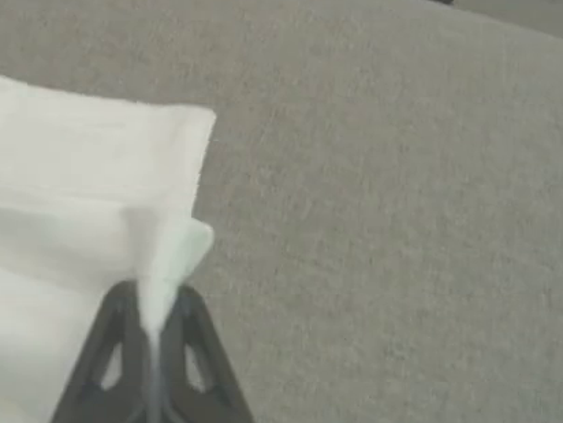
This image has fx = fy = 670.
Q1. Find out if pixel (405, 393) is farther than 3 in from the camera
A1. Yes.

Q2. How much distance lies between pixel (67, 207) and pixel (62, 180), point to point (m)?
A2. About 0.013 m.

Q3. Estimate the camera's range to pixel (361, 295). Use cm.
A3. About 22.5 cm.

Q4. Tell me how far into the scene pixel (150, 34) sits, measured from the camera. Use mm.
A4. About 282 mm.

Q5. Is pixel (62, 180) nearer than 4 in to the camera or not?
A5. No.

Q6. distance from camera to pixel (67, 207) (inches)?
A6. About 7.3 in.

